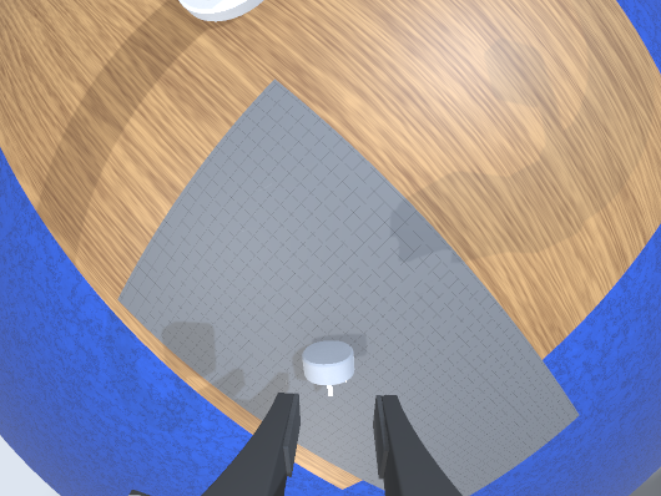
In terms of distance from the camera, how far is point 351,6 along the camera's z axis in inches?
8.13

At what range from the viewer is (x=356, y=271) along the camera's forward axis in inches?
10.21

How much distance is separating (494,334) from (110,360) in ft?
5.174

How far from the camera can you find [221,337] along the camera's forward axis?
0.920 ft

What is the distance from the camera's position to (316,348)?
0.263 meters

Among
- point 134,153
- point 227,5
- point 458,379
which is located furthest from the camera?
point 458,379

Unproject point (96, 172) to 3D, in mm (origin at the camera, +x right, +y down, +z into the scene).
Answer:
(-235, -79, 247)

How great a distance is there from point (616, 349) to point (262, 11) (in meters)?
1.874

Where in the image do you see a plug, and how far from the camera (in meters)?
(328, 363), 0.238 meters

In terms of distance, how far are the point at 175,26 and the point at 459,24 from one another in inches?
9.92

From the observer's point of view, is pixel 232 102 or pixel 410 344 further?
pixel 410 344

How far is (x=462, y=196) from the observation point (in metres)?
0.241

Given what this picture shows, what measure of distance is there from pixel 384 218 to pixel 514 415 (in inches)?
11.53

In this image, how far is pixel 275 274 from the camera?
263 mm

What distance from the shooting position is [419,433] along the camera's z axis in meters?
0.302

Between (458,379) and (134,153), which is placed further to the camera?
(458,379)

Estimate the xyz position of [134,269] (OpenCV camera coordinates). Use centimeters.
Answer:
(-19.6, 1.9, 26.8)

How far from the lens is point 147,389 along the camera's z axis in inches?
46.75
